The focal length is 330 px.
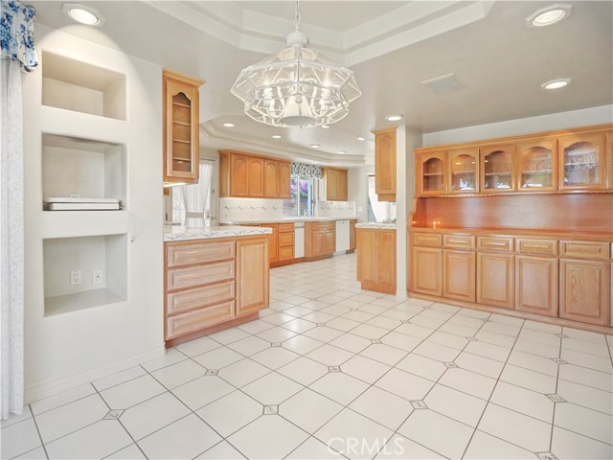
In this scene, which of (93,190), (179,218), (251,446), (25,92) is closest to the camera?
(251,446)

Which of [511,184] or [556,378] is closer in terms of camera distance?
[556,378]

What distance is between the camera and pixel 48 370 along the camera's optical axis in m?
2.06

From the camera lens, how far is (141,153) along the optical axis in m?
2.49

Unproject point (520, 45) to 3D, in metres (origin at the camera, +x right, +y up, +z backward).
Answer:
(1.49, 1.28, -2.28)

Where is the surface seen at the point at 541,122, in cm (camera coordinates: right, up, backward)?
(279, 128, -388)

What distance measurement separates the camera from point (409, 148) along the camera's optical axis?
4.40 metres

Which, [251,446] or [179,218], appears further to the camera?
[179,218]

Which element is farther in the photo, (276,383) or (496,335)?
(496,335)

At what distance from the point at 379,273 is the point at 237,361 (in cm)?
263

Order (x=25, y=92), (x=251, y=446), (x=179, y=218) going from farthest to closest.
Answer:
1. (x=179, y=218)
2. (x=25, y=92)
3. (x=251, y=446)

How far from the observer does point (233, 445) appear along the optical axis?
5.35 ft

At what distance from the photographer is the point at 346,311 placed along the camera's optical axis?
377cm

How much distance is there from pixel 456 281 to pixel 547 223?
48.6 inches

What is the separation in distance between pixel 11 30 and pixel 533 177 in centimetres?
461

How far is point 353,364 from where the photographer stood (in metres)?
2.47

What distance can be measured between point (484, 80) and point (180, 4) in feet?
8.18

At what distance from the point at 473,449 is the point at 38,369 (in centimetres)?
252

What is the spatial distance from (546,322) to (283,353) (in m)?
2.76

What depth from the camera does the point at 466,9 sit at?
2.00 meters

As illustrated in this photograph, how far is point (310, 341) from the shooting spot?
2910 mm

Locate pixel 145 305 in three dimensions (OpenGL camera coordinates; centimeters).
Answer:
(-125, -58, -254)

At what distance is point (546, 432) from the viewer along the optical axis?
1.73 meters
